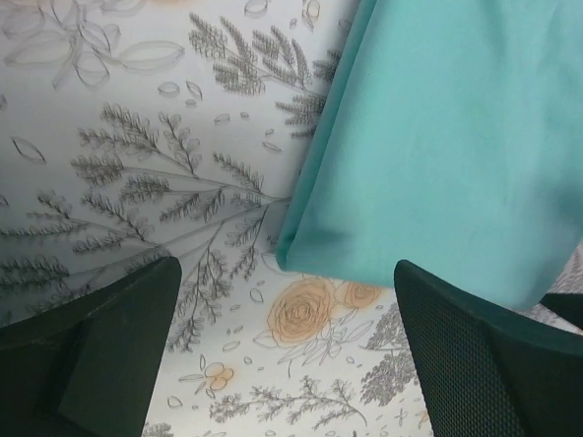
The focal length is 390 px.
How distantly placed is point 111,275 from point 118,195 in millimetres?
31

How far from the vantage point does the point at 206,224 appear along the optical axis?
15.5cm

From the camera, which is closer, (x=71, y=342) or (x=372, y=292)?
(x=71, y=342)

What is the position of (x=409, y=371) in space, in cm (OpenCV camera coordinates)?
(8.4, 10.9, 27.3)

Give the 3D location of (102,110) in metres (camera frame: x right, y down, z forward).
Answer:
(-0.060, -0.035, 0.122)

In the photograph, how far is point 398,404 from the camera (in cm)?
28.2

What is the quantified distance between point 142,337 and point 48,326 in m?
0.04

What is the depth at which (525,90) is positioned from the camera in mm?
201

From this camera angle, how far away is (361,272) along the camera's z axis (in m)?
0.19

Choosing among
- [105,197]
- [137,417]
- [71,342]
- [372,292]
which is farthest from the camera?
[372,292]

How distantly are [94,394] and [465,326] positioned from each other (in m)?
0.09

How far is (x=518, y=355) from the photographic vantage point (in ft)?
0.23

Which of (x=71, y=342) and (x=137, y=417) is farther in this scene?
(x=137, y=417)

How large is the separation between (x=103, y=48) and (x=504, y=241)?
0.776ft

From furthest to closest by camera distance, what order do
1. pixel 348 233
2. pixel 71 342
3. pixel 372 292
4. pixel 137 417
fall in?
pixel 372 292 > pixel 348 233 > pixel 137 417 > pixel 71 342

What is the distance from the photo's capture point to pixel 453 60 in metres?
0.17

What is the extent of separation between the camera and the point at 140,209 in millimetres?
139

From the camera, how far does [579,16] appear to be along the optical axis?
0.21 metres

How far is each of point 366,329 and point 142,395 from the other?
0.15 metres

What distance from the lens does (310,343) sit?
211 millimetres

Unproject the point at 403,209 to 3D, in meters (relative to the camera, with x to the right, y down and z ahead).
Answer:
(0.054, -0.005, 0.188)

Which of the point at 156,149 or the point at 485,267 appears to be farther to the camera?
the point at 485,267

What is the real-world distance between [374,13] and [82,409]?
157 mm
